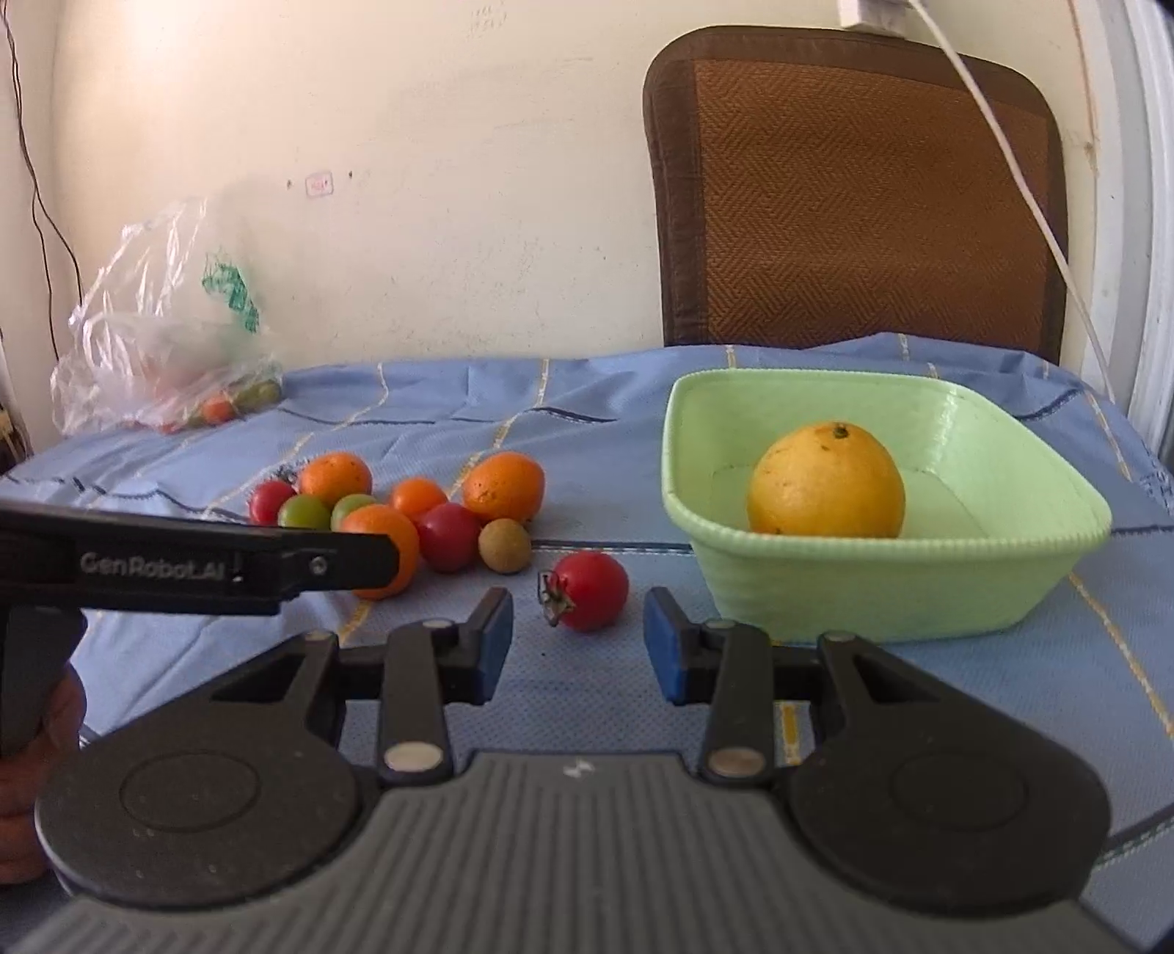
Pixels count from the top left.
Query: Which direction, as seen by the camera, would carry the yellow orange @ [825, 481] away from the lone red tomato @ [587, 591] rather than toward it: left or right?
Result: Right.
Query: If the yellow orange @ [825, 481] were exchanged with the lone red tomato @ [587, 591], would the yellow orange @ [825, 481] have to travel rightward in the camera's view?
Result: No.
